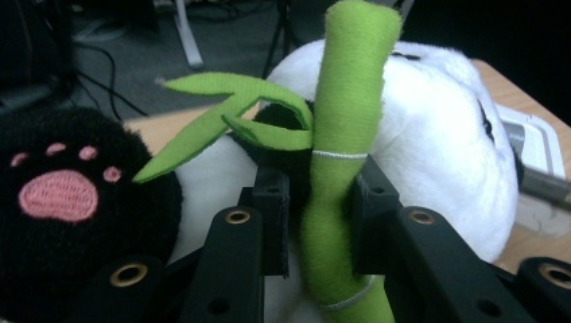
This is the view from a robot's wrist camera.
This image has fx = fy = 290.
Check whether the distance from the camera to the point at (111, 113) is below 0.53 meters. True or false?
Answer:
False
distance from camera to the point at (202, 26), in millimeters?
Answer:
~1754 millimeters
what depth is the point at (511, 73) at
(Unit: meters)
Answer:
~1.168 meters
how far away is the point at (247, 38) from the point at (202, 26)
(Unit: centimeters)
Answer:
~29.4 centimeters
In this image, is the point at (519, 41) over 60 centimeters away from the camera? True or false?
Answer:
True
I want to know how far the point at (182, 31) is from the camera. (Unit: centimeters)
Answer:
~163.3 centimeters
